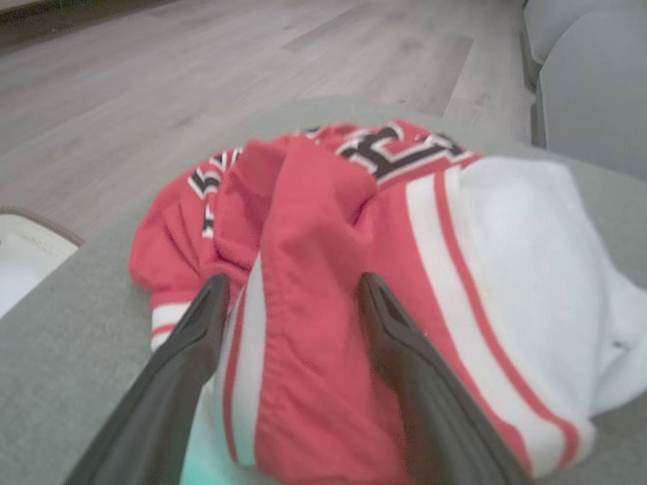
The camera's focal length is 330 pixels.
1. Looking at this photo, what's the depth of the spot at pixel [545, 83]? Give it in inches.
About 43.5 in.
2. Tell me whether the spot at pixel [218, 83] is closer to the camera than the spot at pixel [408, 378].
No
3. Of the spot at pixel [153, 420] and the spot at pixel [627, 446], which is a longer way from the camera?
That would be the spot at pixel [627, 446].
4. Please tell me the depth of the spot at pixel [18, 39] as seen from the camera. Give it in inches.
It's 47.0 in away.
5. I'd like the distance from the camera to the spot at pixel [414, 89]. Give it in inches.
About 49.4 in.
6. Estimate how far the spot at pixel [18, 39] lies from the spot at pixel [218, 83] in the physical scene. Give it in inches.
Around 35.9 in.
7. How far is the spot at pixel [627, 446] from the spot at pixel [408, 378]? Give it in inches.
That's roughly 4.5 in.
